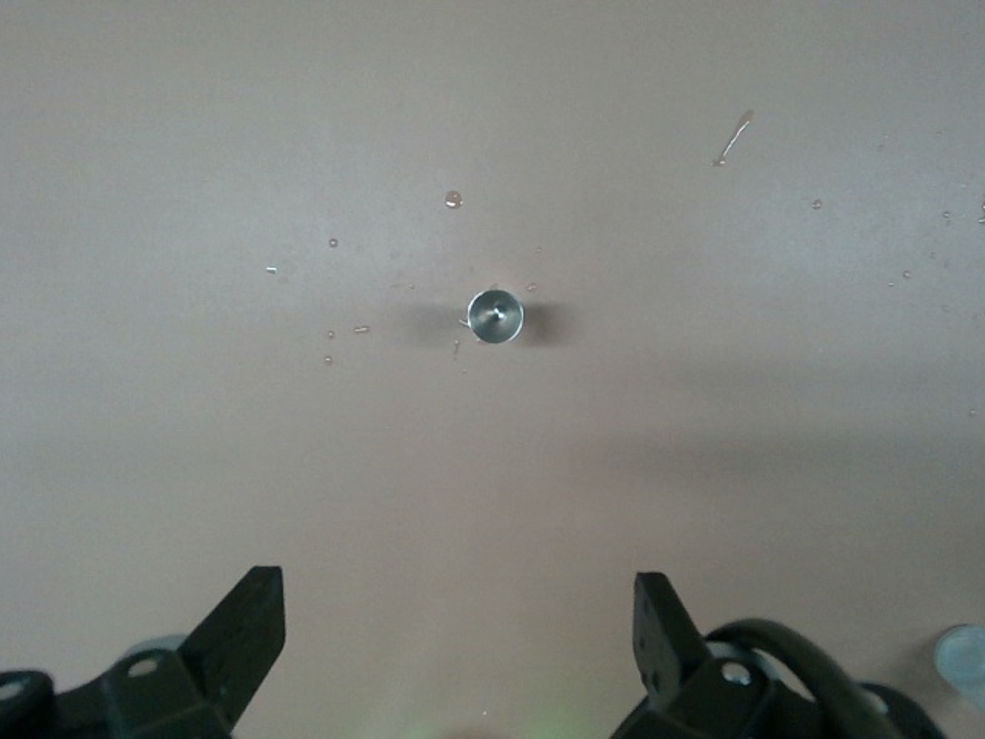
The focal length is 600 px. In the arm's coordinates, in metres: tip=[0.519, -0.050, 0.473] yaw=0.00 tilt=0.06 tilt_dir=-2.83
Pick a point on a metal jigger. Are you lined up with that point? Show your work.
Metal jigger: at (494, 308)
Going straight down, the gripper lands at: (512, 386)
Error right in the picture: about -0.011 m
Error up in the picture: about 0.083 m
Picture right, in the arm's axes = (cos(yaw), sin(yaw)) = (cos(0.00), sin(0.00)) = (1.000, 0.000)
Picture up, in the arm's axes = (-sin(yaw), cos(yaw)) = (0.000, 1.000)
Move = error right * picture right + error up * picture up = -0.011 * (1.000, 0.000) + 0.083 * (0.000, 1.000) = (-0.011, 0.083) m
Goal = tip + move = (0.519, -0.050) + (-0.011, 0.083) = (0.508, 0.033) m
Distance to move = sqrt((-0.011)^2 + 0.083^2) = 0.084 m
Lined up (within 0.02 m)? 0.084 >= 0.02, so no
